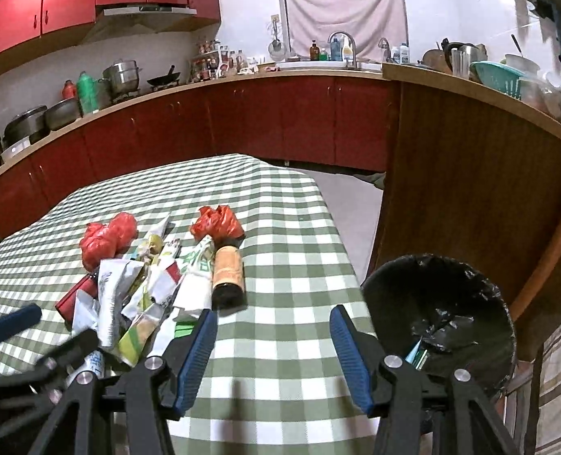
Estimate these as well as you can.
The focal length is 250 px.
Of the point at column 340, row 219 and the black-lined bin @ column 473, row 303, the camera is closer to the black-lined bin @ column 473, row 303.
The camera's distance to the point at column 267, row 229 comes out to 10.0 inches.
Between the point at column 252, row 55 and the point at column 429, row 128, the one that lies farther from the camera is the point at column 252, row 55.
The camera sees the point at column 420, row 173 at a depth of 21.0 inches.
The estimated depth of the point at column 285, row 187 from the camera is 13.5 inches.
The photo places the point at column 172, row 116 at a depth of 60.8 inches.
